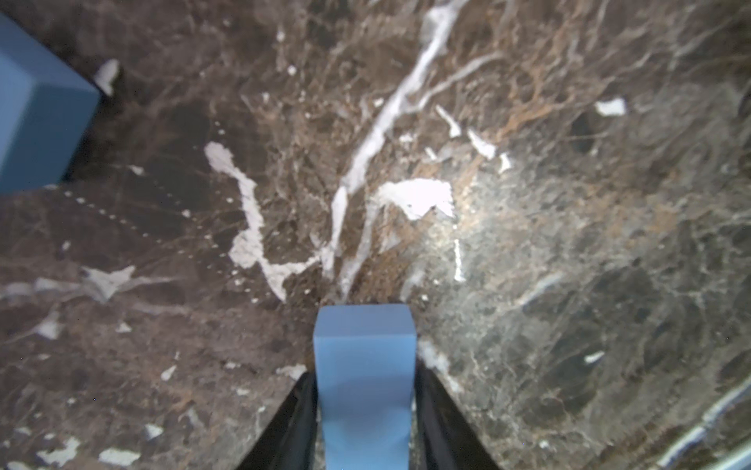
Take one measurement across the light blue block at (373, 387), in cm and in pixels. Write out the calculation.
True size ≈ 2.8 cm
Edge pixels: (318, 387), (413, 387)
Size in the image = 413 − 318 = 95 px
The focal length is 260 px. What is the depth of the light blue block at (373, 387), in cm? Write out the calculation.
Distance = focal length × true size / size in the image = 260 × 2.8 / 95 = 7.7 cm
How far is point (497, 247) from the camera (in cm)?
8.2
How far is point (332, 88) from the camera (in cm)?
6.7
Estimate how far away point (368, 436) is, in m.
0.084
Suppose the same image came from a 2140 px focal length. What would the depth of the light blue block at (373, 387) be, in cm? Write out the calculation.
Distance = focal length × true size / size in the image = 2140 × 2.8 / 95 = 63.1 cm
